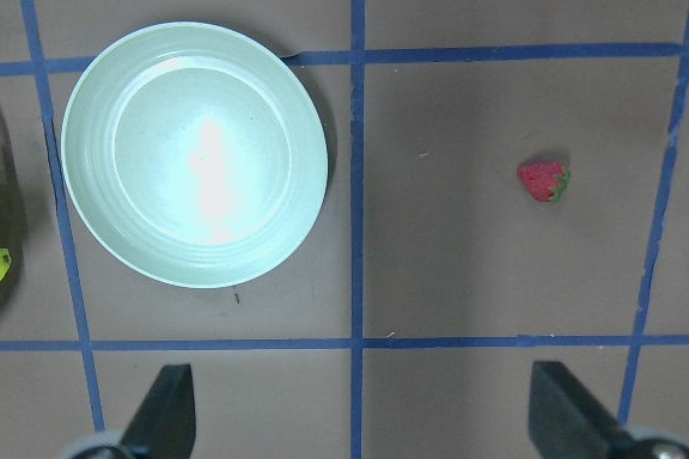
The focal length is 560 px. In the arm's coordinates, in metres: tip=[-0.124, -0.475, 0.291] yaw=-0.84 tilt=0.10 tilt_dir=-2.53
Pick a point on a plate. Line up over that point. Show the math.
Plate: pixel (195, 150)
Where the gripper would land: (347, 176)
Offset right in the image ≈ -0.116 m
Offset up in the image ≈ 0.023 m
Image right, in the arm's axes = (cos(yaw), sin(yaw)) = (cos(-0.84), sin(-0.84)) = (0.667, -0.745)
Image up, in the arm's axes = (-sin(yaw), cos(yaw)) = (0.745, 0.667)
Move = offset right × image right + offset up × image up = -0.116 × (0.667, -0.745) + 0.023 × (0.745, 0.667) = (-0.060, 0.102) m
New position = tip + move = (-0.124, -0.475) + (-0.060, 0.102) = (-0.184, -0.373) m
Distance to move = √((-0.060)² + 0.102²) = 0.118 m
Lined up before the move (within 0.02 m)? 0.118 ≥ 0.02, so no
